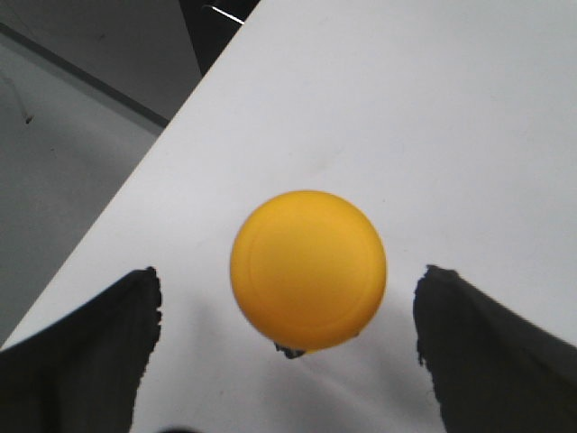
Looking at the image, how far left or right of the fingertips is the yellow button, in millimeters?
Right: 5 mm.
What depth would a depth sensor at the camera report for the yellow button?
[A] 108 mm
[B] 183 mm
A
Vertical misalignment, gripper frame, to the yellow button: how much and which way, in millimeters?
Up: 18 mm.
